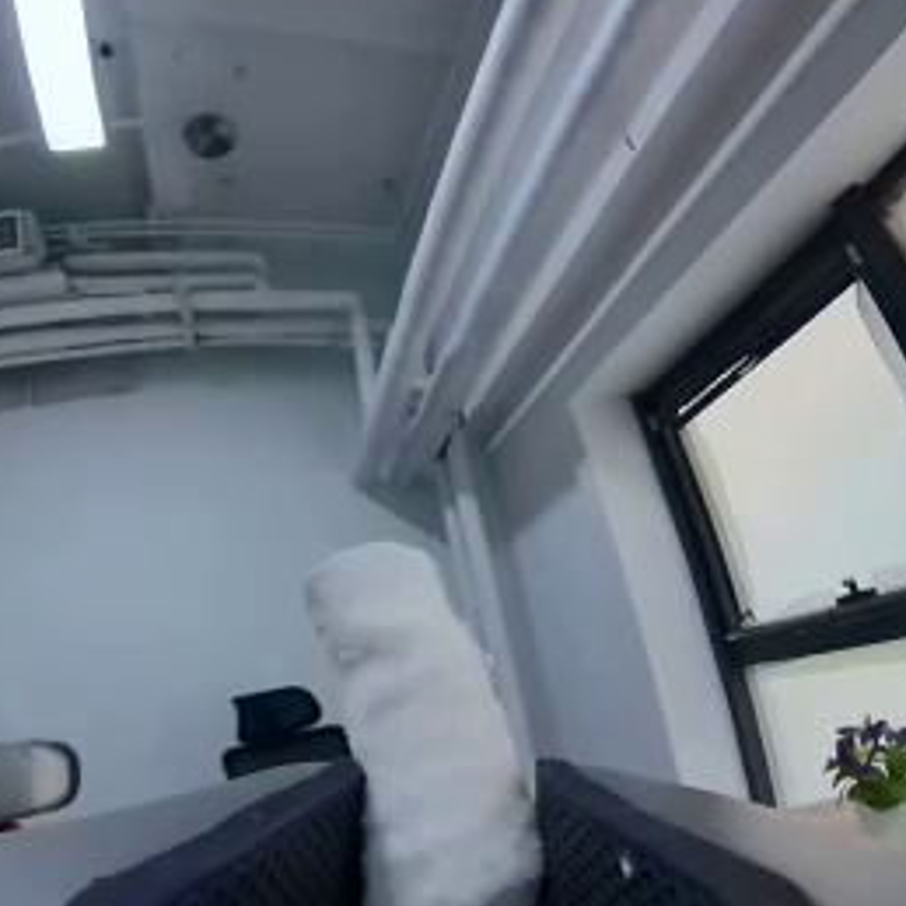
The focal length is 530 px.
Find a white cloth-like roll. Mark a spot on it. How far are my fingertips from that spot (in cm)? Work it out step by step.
Where the fingertips would meet: pixel (411, 755), depth ≈ 10.7 cm
White cloth-like roll: pixel (449, 841), depth ≈ 9.3 cm
Ahead = object depth - fingertip depth = 9.3 - 10.7 = -1.4 cm
Right of the fingertips ≈ 0.8 cm
Down from the fingertips ≈ 1.2 cm
Distance = √(ahead² + right² + down²) = √((-1.4)² + 0.8² + 1.2²) = 2.0 cm
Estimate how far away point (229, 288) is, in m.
2.171
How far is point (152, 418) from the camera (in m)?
2.363
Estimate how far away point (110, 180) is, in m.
1.995
